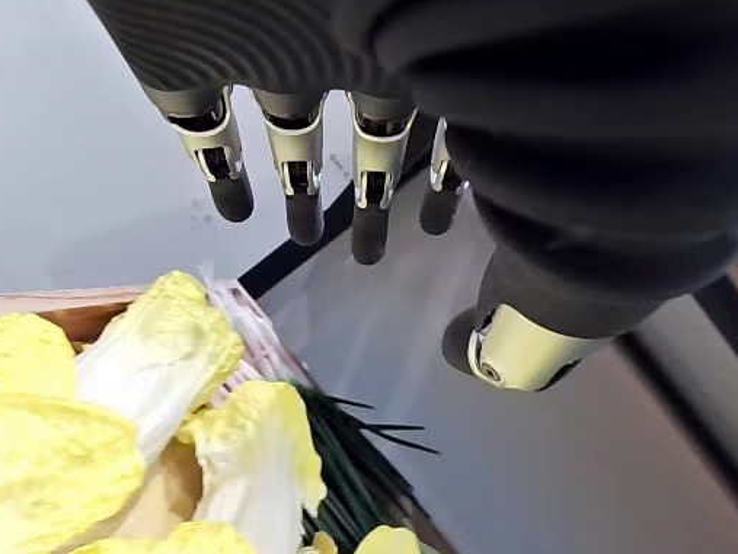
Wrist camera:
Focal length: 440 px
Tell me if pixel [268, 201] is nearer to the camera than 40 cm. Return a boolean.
False
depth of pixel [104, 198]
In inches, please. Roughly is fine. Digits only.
26
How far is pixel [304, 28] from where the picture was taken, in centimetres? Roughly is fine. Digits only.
7
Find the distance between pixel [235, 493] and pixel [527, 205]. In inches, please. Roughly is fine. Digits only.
11
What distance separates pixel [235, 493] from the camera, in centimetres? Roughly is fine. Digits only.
27
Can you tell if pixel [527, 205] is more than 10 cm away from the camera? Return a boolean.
False
